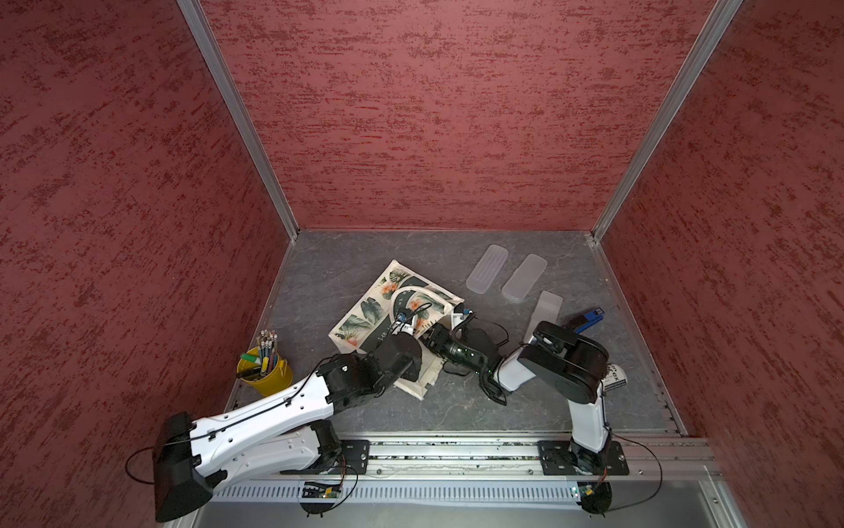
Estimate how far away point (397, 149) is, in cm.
98.8
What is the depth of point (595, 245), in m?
1.249
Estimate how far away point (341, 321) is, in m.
0.844
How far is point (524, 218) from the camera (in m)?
1.213
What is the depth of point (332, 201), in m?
1.157
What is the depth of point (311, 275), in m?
1.099
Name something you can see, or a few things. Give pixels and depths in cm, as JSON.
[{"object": "frosted translucent pencil case", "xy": [520, 284], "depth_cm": 107.6}]
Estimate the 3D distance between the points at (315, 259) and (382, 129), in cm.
51.8
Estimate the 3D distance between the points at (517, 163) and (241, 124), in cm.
83.1
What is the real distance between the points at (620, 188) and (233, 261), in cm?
123.9
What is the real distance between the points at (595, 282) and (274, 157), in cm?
114.4
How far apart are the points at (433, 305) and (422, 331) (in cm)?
8.9
